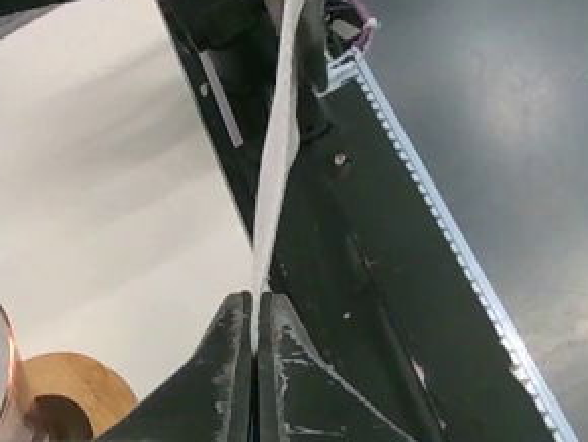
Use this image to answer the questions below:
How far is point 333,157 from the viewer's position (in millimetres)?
626

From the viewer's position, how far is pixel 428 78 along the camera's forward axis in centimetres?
63.5

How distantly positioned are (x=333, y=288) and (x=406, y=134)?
136 mm

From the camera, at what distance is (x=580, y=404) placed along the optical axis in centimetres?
48.1

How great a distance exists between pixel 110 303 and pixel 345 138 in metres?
0.229

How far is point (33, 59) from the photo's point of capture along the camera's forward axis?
812 millimetres

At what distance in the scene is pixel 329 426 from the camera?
0.285 ft

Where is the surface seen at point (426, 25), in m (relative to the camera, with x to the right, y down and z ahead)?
(0.110, -0.163, 0.662)

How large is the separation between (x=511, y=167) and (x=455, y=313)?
11.8 cm

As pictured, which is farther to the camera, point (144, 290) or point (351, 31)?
point (351, 31)

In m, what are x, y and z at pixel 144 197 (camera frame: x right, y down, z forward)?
(-0.127, -0.020, 0.672)

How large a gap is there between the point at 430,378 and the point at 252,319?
405mm

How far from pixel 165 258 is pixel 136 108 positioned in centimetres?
16.8

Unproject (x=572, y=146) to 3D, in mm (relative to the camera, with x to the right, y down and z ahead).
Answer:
(197, -52, 566)

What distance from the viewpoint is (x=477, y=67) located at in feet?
2.049

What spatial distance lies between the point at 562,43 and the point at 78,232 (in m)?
0.423

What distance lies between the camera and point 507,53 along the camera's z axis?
622 mm

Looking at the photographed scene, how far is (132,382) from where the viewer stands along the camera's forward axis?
23.16 inches

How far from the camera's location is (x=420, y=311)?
1.777ft
